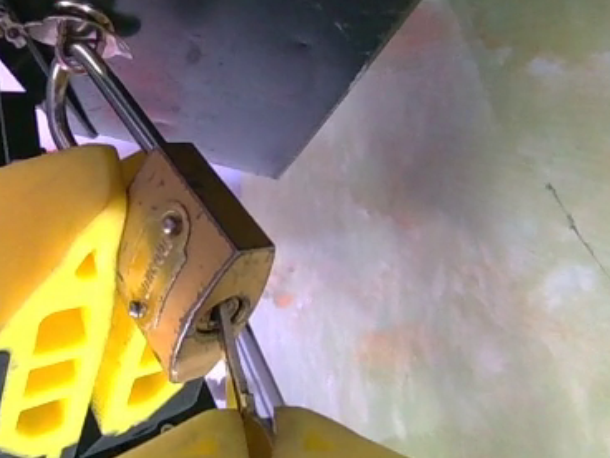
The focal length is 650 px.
the padlock @ (194, 263) ↔ the point at (4, 440) distance = 5.7 cm
the point at (388, 168)–the point at (585, 246) distance = 12.6 cm
straight-line distance the point at (72, 410) to the point at (431, 138) = 16.0 cm
the point at (607, 450) distance from the point at (458, 307) = 7.4 cm
depth at the point at (607, 450) = 15.8 cm
the padlock @ (194, 263) camera range = 9.4 cm
the point at (431, 138)/the point at (388, 168) farther from lens = the point at (388, 168)
nearer to lens (the point at (458, 307) / the point at (4, 440)) = the point at (4, 440)
